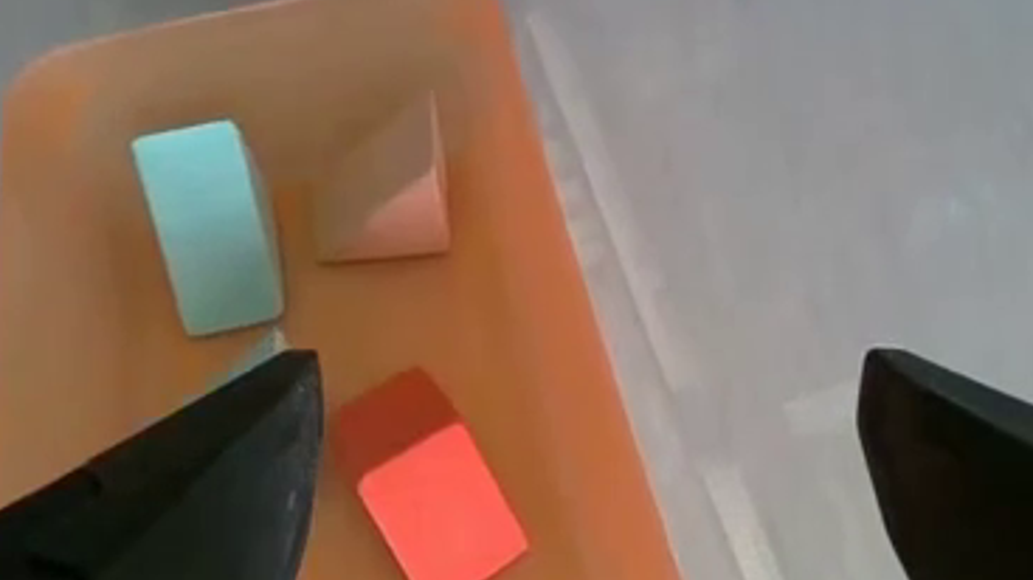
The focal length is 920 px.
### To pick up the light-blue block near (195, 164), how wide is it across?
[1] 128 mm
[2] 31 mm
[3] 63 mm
2

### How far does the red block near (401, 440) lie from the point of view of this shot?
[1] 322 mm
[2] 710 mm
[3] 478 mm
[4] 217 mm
4

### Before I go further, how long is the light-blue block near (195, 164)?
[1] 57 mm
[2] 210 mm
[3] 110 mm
1

